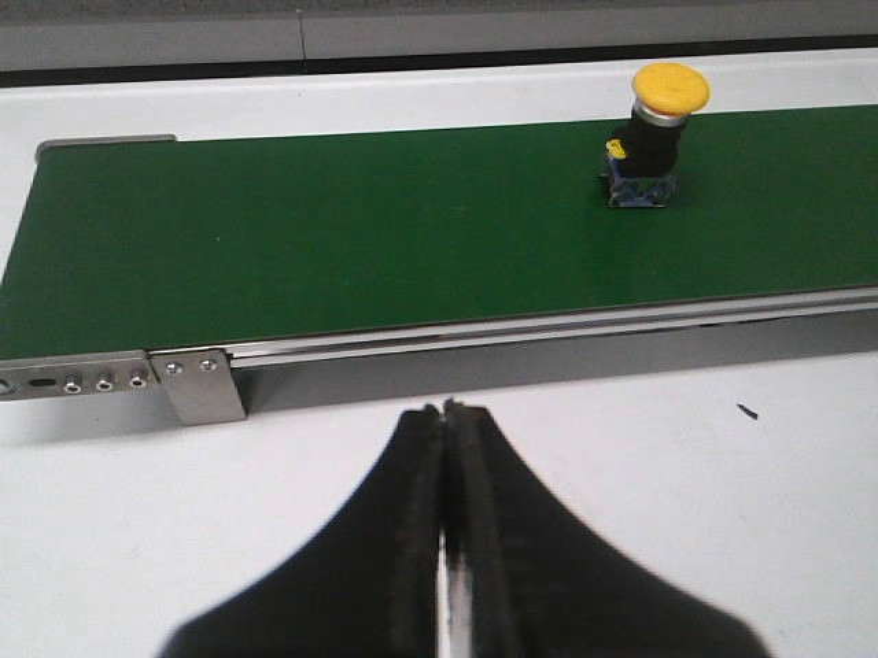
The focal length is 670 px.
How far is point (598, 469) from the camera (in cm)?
36.9
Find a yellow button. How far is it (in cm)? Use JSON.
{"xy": [657, 135], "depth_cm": 36.0}
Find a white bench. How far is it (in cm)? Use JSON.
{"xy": [714, 480], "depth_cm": 36.9}
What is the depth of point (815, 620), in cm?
32.6
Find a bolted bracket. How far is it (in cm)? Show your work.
Pixel: (199, 385)
Opposite edges: (165, 391), (234, 384)
Span in pixels = √((234 − 165)² + (391 − 384)²) = 69 px
Physical span ≈ 3.3 cm
Distance from the camera = focal length × physical span ÷ span in pixels = 670 × 3.3 ÷ 69 = 32.0 cm
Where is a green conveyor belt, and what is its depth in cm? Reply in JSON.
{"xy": [345, 233], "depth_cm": 36.9}
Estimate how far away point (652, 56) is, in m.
0.621
